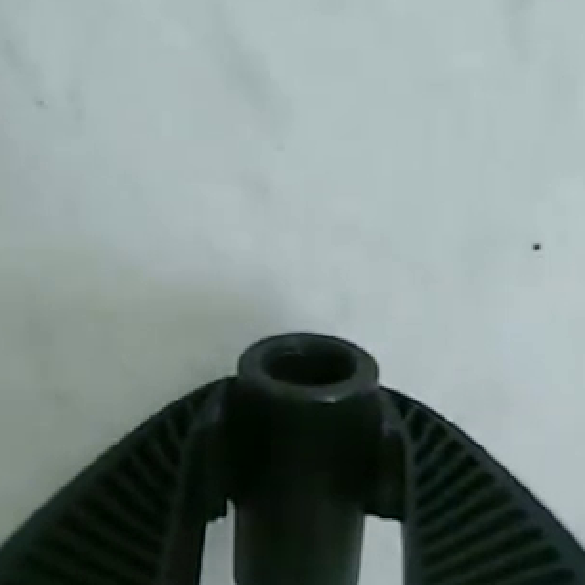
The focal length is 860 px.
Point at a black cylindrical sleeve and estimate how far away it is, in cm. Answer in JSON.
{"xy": [306, 494], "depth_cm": 12.1}
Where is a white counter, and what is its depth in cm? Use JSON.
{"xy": [580, 64], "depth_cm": 15.4}
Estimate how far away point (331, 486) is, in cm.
12.1
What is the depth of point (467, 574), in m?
0.09
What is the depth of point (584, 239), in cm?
15.8
